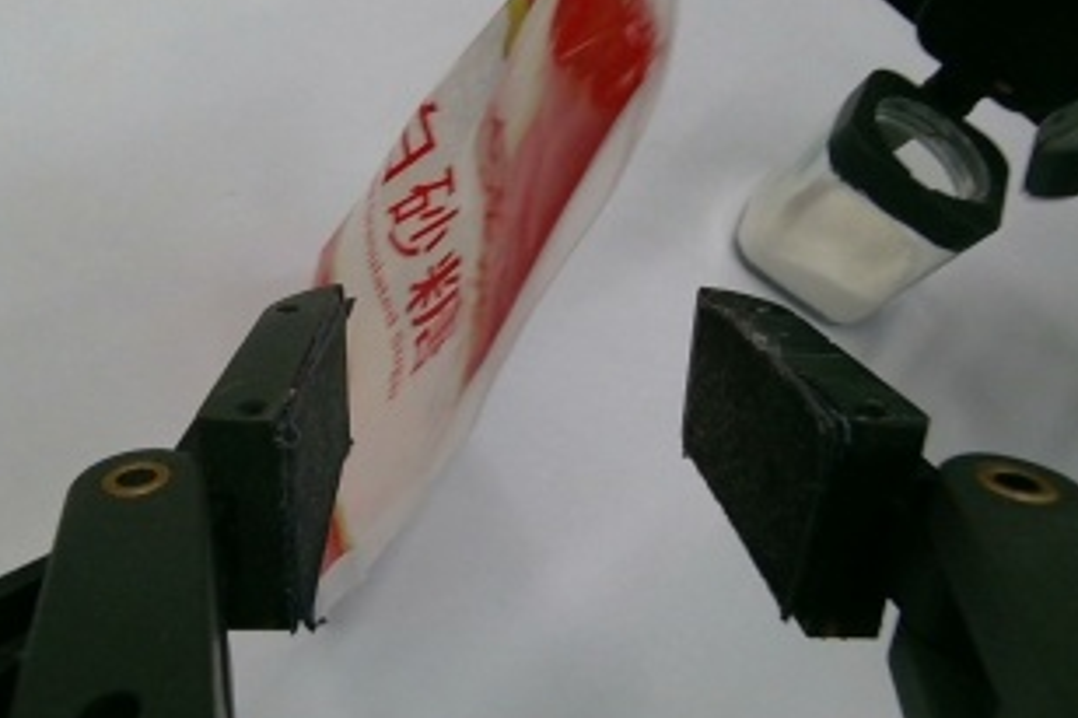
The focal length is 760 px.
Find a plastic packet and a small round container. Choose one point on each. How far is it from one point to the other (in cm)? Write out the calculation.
Plastic packet: pixel (446, 250), depth ≈ 16.6 cm
Small round container: pixel (890, 197), depth ≈ 29.8 cm
Gap in the image plane ≈ 18.0 cm
Depth gap = 29.8 − 16.6 = 13.2 cm
Total distance = √(gap in the image plane² + depth gap²) = √(18.0² + 13.2²) = 22.3 cm
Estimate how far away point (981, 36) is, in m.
0.321
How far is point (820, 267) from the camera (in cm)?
33.9
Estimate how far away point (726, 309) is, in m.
0.098
